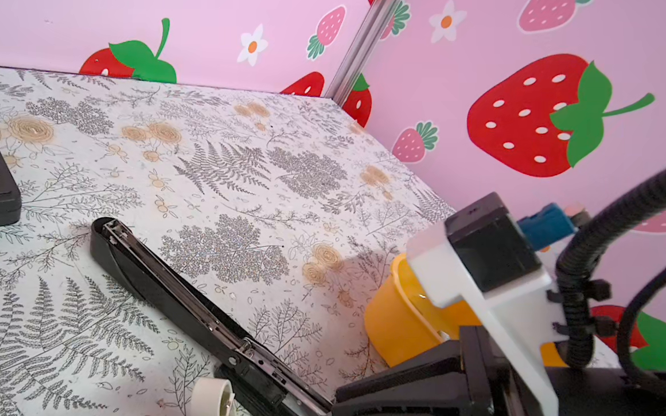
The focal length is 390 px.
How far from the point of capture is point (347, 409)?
0.757ft

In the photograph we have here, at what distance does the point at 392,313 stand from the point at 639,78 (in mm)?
536

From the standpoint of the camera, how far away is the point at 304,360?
31.2 cm

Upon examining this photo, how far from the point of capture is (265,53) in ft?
2.315

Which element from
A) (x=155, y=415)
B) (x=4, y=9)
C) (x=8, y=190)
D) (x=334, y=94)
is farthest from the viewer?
(x=334, y=94)

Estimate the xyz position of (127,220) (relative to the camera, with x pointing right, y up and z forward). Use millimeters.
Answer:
(-183, -9, 313)

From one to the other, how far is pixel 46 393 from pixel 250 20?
0.594 meters

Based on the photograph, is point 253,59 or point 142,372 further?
point 253,59

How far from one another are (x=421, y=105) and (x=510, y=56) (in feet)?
0.499

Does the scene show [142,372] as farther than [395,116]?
No

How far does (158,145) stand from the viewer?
1.378 ft

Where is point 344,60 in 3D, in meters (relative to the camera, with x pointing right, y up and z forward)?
(0.010, 0.288, 0.889)

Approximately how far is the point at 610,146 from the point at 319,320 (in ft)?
1.792

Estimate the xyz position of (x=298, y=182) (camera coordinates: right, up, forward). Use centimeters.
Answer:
(-5.1, 3.0, 52.7)

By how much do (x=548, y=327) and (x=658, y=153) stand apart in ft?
1.874

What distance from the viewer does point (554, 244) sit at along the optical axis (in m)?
0.205

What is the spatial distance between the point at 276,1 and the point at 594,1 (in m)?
0.452

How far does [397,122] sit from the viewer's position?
865mm

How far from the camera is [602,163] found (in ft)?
2.276

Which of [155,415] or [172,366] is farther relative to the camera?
[172,366]

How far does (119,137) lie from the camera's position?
39.1cm

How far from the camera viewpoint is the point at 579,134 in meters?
0.706

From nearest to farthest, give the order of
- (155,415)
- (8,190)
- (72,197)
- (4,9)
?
(155,415) → (8,190) → (72,197) → (4,9)
